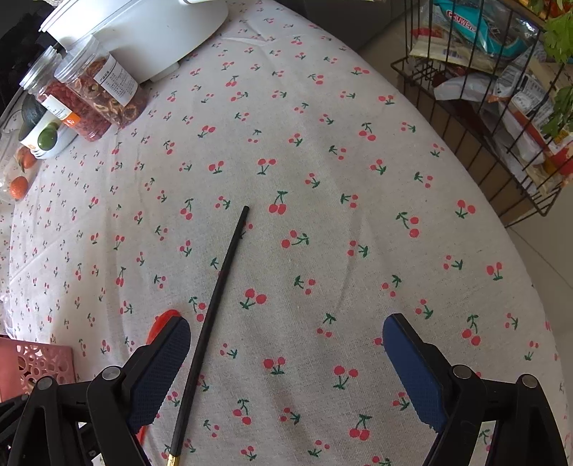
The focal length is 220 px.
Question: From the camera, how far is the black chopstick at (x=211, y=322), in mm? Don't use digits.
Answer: one hundred sixty-seven millimetres

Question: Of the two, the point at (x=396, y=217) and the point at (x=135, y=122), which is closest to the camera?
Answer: the point at (x=396, y=217)

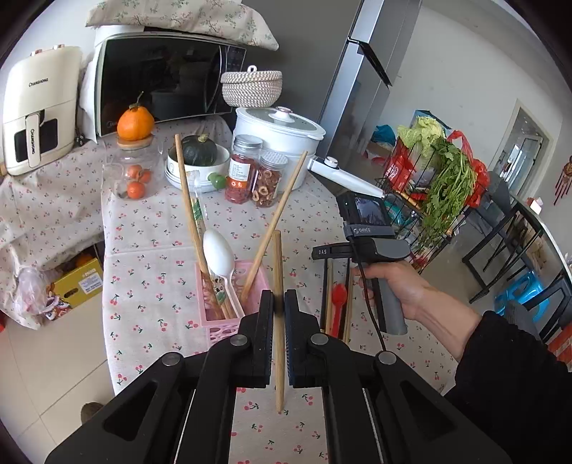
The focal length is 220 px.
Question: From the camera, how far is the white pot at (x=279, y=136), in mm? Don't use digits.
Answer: four hundred thirty-nine millimetres

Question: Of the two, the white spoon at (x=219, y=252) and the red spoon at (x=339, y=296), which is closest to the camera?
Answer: the white spoon

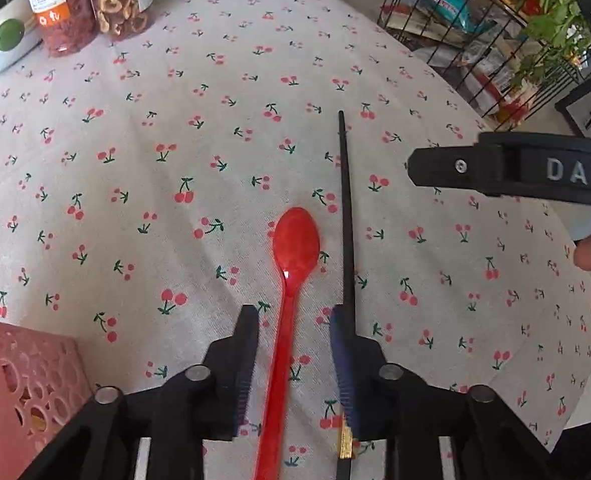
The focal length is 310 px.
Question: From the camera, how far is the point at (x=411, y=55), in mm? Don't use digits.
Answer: two hundred seventy-four millimetres

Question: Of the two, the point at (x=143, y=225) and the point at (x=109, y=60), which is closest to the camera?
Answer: the point at (x=143, y=225)

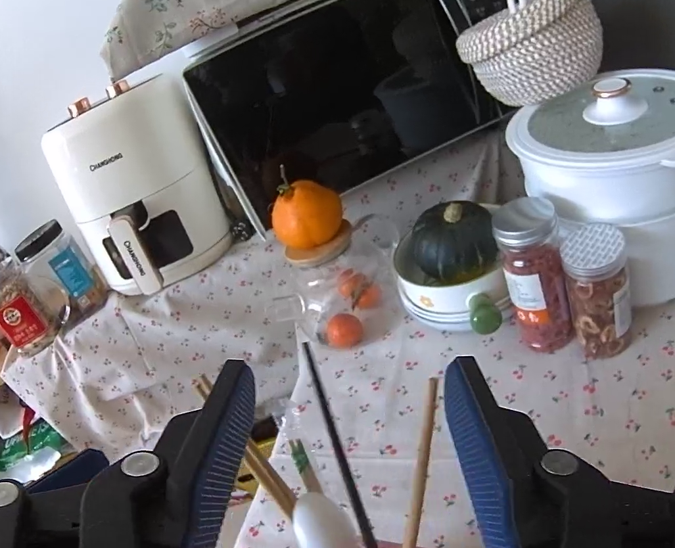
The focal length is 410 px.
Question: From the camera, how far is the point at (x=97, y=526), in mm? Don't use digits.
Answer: sixty-one millimetres

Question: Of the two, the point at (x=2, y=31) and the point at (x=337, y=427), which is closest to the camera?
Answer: the point at (x=337, y=427)

